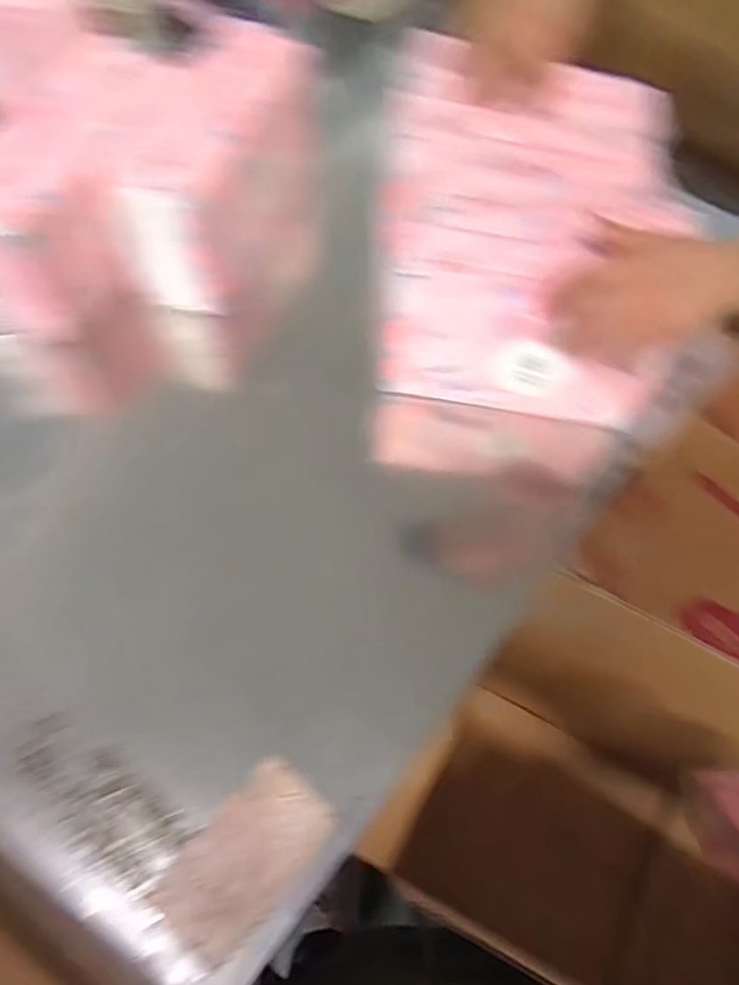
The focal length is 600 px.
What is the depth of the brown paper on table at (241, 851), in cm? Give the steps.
Opposite edges: (312, 787), (176, 938)
Real size: about 14.8 cm
Size in the image = sqrt((312 - 176)^2 + (938 - 787)^2) = 203 px
Depth = focal length * real size / size in the image = 600 * 14.8 / 203 = 43.7 cm
